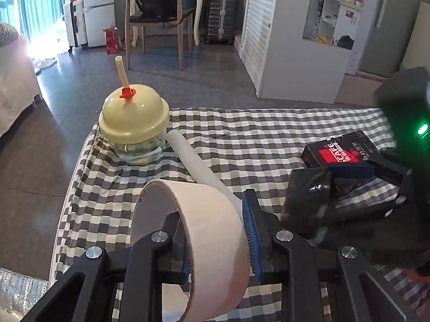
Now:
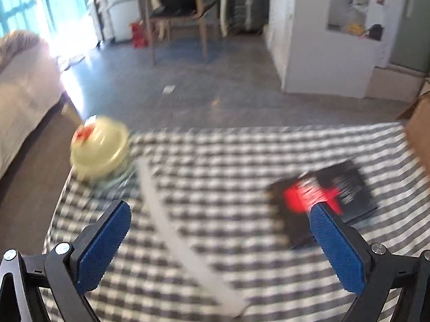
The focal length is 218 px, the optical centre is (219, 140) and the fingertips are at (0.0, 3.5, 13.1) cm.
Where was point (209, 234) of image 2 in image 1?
[264, 194]
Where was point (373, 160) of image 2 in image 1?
[372, 134]
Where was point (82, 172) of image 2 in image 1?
[111, 143]
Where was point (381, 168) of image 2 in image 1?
[379, 140]
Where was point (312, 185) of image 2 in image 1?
[337, 147]
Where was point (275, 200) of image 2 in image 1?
[312, 160]
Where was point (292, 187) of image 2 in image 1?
[324, 147]
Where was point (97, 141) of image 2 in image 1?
[140, 104]
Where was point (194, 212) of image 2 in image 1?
[245, 176]
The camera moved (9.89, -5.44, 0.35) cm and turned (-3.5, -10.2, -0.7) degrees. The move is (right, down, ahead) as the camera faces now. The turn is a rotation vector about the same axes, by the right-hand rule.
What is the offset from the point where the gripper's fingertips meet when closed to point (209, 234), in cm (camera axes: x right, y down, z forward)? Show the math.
Same point in image 1: (264, 194)
Lens distortion: small
With the camera's turn undone = (264, 194) rotated by (3.5, 10.2, 0.7) degrees = (305, 183)
Disparity in x = 305 − 209 = 96 px
Pixels from centre = 305 − 219 = 86 px
Depth = (focal length × move right − pixels from centre × move ahead) ÷ disparity = (218 × 9.89 − 86 × 0.35) ÷ 96 = (2156.02 − 30.1) ÷ 96 = 2125.92 ÷ 96 = 22.1 cm
Right of the camera ≈ -1.2 cm
Down from the camera ≈ 10.3 cm
Offset = (right, down, depth) − fingertips = (-1.2, 10.3, 22.1) − (0.0, 3.5, 13.1) = (-1.2, 6.8, 9.0) cm
Is that point where the fingertips would close? no
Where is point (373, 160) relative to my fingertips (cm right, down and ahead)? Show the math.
Same point in image 1: (372, 134)
Lens distortion: too large to triangulate
Depth ≈ 26.1 cm
Right of the camera ≈ 22.7 cm
Down from the camera ≈ 3.0 cm
Offset = (right, down, depth) − fingertips = (22.7, 3.0, 26.1) − (0.0, 3.5, 13.1) = (22.7, -0.5, 13.0) cm
Is that point where the fingertips would close? no
